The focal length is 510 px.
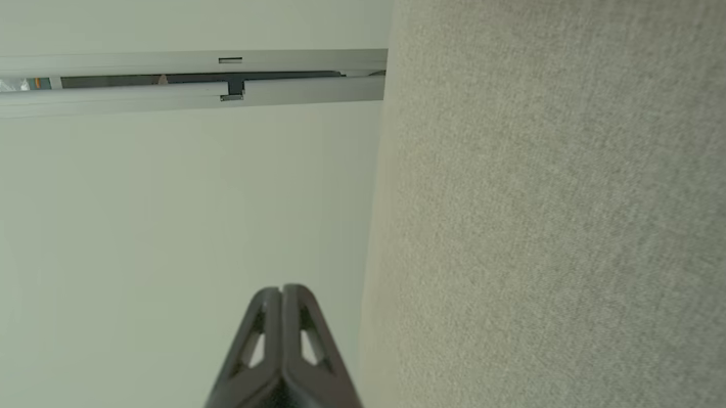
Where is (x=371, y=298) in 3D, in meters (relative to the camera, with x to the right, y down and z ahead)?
(0.008, 0.090, 0.483)

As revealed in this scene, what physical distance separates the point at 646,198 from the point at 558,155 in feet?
0.146

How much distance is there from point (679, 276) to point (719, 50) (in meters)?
0.065

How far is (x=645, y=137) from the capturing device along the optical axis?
181 millimetres

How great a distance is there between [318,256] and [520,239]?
715mm

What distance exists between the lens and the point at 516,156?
24.5 centimetres

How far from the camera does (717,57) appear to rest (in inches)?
6.28

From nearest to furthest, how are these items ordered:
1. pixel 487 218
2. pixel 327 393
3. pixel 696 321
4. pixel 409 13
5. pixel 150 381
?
1. pixel 327 393
2. pixel 696 321
3. pixel 487 218
4. pixel 409 13
5. pixel 150 381

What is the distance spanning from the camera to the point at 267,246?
2.963ft

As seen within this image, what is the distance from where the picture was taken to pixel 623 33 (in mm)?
189

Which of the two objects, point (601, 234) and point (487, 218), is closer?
point (601, 234)

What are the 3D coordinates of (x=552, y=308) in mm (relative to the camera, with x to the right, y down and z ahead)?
(77, 44, 223)

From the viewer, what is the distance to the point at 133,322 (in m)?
0.899

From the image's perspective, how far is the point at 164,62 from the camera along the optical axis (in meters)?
0.729

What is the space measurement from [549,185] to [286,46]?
618mm

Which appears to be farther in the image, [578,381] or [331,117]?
[331,117]

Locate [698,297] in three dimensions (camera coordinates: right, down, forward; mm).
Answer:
(98, 28, 165)

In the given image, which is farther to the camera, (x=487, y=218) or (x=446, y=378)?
(x=446, y=378)

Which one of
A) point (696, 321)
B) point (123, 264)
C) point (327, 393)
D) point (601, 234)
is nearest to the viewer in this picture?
point (327, 393)

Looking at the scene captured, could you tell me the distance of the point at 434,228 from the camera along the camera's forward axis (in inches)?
12.96

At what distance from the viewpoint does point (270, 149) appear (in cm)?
83.0

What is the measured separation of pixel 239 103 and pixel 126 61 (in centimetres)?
17.8

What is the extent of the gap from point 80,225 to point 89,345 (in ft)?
0.883
